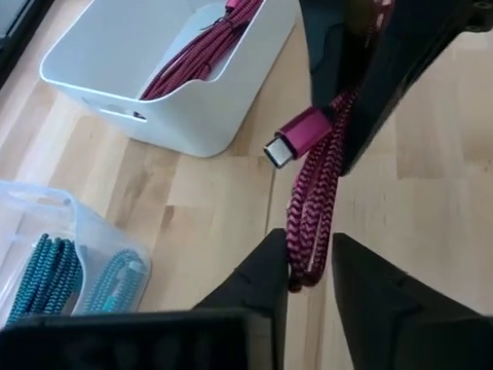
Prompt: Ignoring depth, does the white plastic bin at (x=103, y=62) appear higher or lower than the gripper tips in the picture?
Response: The white plastic bin at (x=103, y=62) is higher in the picture.

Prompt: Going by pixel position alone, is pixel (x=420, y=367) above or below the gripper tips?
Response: Pixel (x=420, y=367) appears below the gripper tips in the image.

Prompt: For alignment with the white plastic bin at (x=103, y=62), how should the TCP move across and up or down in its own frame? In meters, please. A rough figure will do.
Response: Move the gripper 0.17 meters left and 0.06 meters up.

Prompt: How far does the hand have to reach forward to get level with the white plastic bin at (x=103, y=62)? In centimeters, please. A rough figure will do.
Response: Approximately 21 centimeters.

